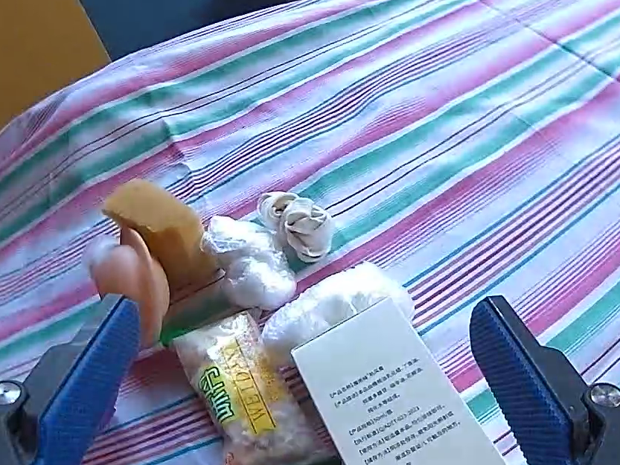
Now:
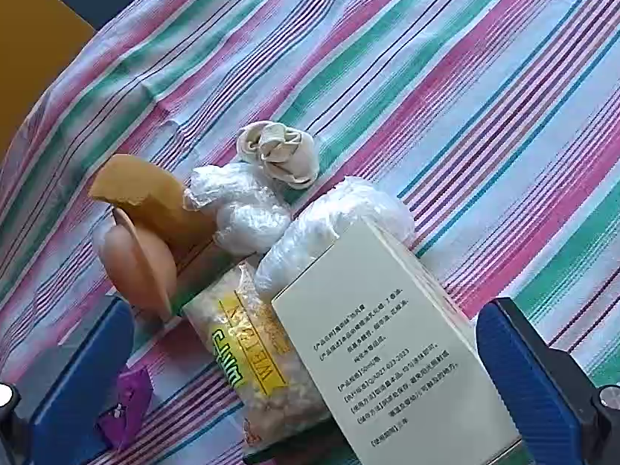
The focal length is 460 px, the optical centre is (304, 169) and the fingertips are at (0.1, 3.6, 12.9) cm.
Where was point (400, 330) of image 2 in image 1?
[413, 391]
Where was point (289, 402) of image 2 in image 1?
[274, 444]
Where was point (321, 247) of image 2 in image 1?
[340, 314]
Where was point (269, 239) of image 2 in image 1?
[277, 298]
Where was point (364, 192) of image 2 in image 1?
[380, 277]
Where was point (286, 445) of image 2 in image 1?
out of view
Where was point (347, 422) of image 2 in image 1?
[355, 462]
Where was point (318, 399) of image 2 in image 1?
[305, 445]
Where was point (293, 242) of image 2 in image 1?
[314, 305]
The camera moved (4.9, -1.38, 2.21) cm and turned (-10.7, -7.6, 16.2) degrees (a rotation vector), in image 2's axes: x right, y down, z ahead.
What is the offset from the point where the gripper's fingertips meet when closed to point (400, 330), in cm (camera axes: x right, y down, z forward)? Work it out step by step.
In image 1: (413, 391)
Lens distortion: too large to triangulate
Depth ≈ 13.5 cm
Right of the camera ≈ 3.0 cm
Down from the camera ≈ 5.0 cm
From the fingertips = (right, down, depth) − fingertips = (3.0, 5.0, 13.5) − (0.1, 3.6, 12.9) = (2.9, 1.4, 0.6) cm
Is that point where the fingertips would close? maybe
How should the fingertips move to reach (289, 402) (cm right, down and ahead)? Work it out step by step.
In image 1: (274, 444)
Lens distortion: too large to triangulate
Depth ≈ 17.7 cm
Right of the camera ≈ -0.6 cm
Down from the camera ≈ 9.9 cm
From the fingertips = (right, down, depth) − fingertips = (-0.6, 9.9, 17.7) − (0.1, 3.6, 12.9) = (-0.7, 6.3, 4.8) cm
Is that point where the fingertips would close? no
